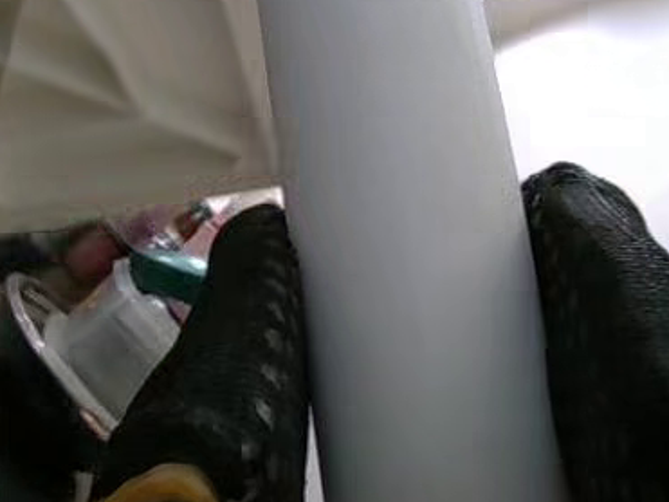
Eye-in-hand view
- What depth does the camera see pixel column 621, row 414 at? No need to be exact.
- approx. 0.06 m
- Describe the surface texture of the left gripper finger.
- Rows of small raised bumps
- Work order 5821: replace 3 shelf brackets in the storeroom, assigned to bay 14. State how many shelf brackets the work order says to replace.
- The work order says to replace 3 shelf brackets.
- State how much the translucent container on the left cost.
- I can't tell what the container cost from the photo.
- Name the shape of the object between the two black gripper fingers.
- A long cylinder
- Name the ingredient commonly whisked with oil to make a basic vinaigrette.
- Vinegar
